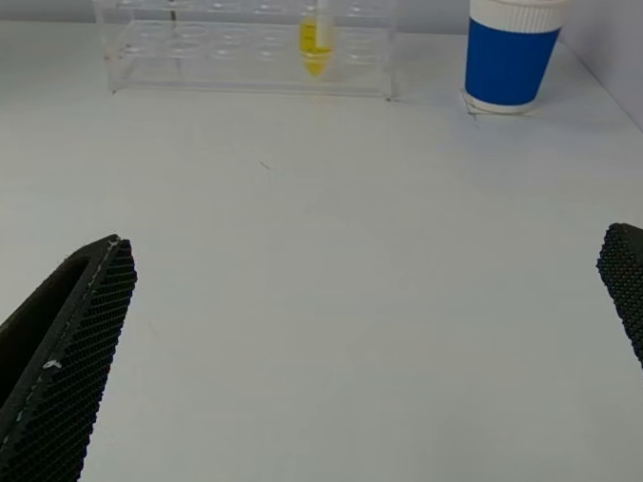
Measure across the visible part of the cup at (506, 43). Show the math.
Actual size ≈ 6.3 cm
Endpoints: (468, 40), (552, 47)
Size in the image = √((552 − 468)² + (47 − 40)²) = 84 px
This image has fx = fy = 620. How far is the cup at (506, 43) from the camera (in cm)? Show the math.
Distance = focal length × actual size ÷ size in the image = 620 × 6.3 ÷ 84 = 46.5 cm
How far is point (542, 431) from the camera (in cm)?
26.2
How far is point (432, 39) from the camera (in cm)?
63.9
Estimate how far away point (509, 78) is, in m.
0.480
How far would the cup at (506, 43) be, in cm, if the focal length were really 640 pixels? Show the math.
Distance = focal length × actual size ÷ size in the image = 640 × 6.3 ÷ 84 = 48.0 cm
